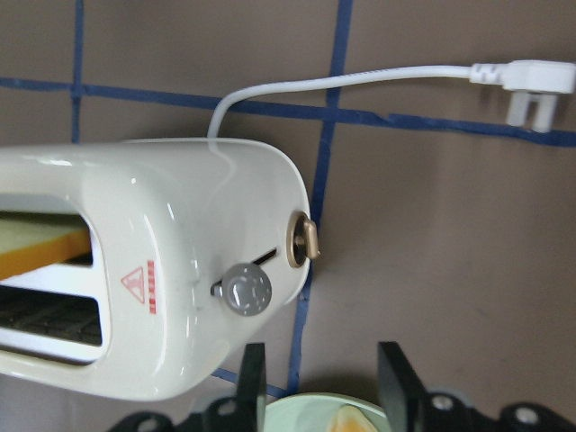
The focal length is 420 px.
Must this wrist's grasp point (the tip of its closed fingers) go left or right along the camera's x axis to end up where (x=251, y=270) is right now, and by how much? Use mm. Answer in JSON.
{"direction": "left", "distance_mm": 30}

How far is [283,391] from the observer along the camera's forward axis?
35.7cm

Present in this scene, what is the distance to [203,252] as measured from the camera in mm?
188

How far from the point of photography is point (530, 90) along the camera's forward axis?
0.788ft

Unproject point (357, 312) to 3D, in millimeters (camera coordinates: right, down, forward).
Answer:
(50, 77, 322)

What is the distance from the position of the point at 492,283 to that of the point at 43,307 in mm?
288

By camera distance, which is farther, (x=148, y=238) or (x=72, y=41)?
(x=72, y=41)

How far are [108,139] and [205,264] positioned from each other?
0.243 meters

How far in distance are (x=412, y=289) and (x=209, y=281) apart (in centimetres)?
17.2

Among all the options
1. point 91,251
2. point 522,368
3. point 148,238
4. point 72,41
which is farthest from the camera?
point 72,41

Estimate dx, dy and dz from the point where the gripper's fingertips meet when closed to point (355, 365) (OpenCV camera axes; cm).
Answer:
(3.8, 6.1, 17.1)

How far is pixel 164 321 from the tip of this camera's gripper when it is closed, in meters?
0.073

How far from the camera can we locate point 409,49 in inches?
10.95

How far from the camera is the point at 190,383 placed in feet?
0.653

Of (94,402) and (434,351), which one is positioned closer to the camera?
(434,351)

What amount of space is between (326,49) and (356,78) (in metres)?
0.032

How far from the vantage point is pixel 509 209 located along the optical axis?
0.899 ft

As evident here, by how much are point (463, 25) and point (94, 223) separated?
0.809 ft

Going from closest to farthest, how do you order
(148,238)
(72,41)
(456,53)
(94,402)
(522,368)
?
(148,238) → (456,53) → (522,368) → (72,41) → (94,402)

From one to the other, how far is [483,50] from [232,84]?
0.180m

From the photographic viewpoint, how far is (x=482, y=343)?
295mm

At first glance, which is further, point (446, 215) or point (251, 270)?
point (446, 215)

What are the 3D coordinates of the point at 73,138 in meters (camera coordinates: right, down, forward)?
(-0.206, -0.070, 0.389)

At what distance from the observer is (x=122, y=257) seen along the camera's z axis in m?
0.185

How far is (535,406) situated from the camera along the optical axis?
4.19 inches

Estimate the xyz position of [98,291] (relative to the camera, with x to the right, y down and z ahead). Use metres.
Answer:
(-0.094, 0.038, 0.200)

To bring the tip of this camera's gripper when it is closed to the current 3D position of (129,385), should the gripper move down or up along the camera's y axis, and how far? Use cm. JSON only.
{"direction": "down", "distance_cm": 2.3}
